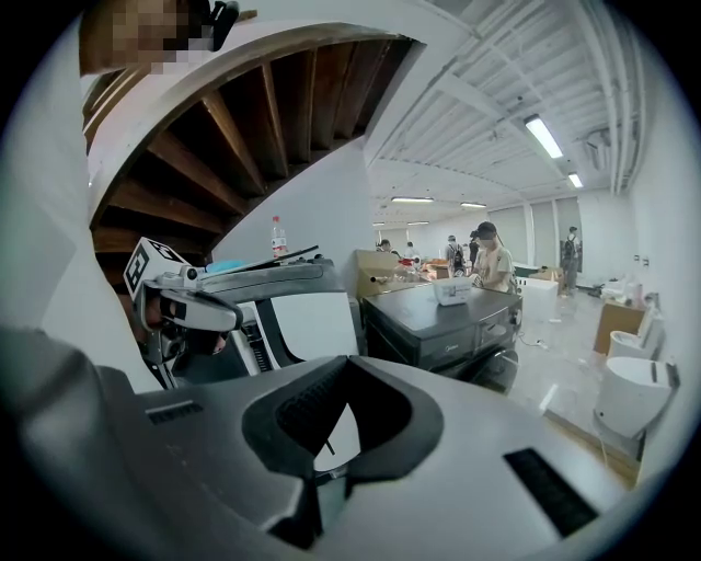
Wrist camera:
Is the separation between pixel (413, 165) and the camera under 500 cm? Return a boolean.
True
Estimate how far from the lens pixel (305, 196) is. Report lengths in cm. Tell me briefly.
In this image, the depth of pixel (305, 196) is roughly 154.5 cm.
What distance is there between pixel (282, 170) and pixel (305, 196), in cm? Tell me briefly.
The 3D distance between pixel (282, 170) and pixel (305, 196) comes to 35.0 cm.
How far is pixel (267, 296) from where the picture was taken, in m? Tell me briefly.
Relative to the camera, pixel (267, 296) sits at a depth of 0.370 m.
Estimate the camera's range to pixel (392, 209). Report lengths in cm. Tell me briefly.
Seen from the camera, pixel (392, 209) lies at a depth of 443.5 cm.
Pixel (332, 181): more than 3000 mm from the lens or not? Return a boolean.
False
